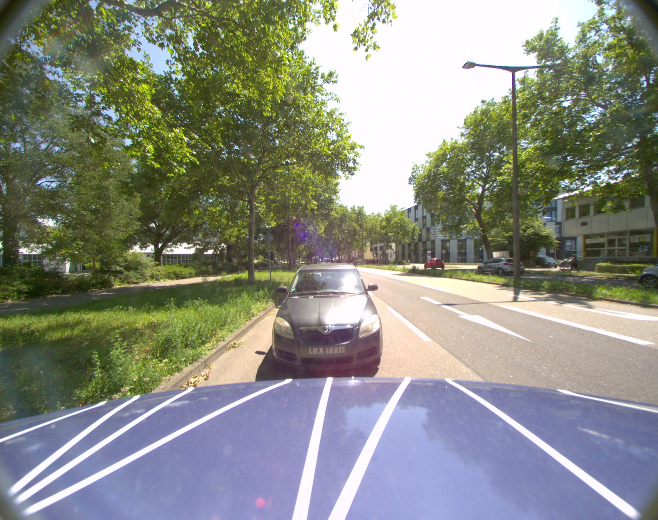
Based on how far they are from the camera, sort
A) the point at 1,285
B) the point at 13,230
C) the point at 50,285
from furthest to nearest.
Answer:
the point at 13,230, the point at 50,285, the point at 1,285

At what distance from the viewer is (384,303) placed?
8.77m

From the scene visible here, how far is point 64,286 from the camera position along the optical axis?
34.7ft

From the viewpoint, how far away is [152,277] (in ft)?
54.7

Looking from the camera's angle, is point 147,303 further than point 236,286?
No

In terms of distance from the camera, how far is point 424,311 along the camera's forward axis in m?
7.24

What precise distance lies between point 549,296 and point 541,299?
0.87 meters

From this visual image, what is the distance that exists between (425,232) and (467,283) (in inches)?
2241

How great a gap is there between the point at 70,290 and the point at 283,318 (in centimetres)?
1363

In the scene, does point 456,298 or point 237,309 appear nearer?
point 237,309

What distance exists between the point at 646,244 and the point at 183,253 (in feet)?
233

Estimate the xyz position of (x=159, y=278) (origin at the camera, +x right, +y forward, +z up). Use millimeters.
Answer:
(-12363, 16746, -1180)

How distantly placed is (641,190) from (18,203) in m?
34.7

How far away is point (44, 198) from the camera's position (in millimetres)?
10255

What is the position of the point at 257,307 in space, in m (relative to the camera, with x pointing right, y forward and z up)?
(-2.29, 7.26, -1.41)

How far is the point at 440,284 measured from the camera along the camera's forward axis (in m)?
14.0

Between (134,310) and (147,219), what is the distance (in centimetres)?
2481

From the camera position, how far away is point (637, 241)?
22088 millimetres

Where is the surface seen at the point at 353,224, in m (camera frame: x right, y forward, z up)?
(5.21, 52.02, 8.46)

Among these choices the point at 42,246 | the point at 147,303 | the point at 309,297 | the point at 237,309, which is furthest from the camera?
the point at 42,246

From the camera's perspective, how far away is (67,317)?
249 inches

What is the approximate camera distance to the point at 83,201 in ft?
35.9

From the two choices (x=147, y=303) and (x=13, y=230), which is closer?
(x=147, y=303)
